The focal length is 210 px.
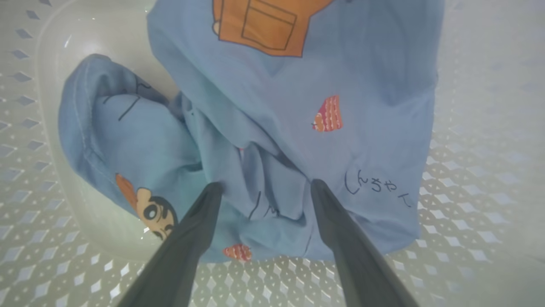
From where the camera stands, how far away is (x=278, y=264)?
16.4 cm

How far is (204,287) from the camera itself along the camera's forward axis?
151mm

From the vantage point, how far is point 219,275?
0.158m

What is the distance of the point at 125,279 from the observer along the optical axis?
0.147 meters

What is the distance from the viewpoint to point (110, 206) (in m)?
0.184

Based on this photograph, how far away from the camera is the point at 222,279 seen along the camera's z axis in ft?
0.513

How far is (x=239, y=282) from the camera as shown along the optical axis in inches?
6.09

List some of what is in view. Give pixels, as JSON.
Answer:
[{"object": "clothes", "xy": [273, 128]}]

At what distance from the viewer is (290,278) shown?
15.5 centimetres
